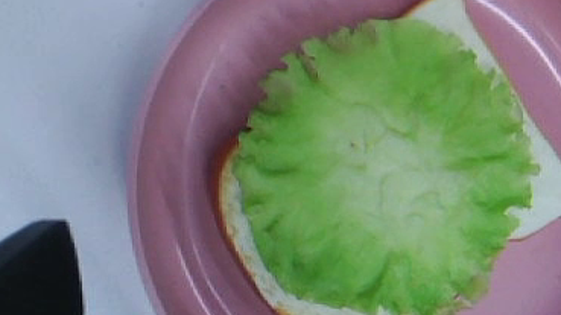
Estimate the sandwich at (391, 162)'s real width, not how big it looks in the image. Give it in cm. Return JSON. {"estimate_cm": 12.8}
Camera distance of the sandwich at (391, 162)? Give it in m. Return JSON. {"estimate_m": 0.295}
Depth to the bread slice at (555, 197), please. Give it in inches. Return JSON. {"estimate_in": 12.2}
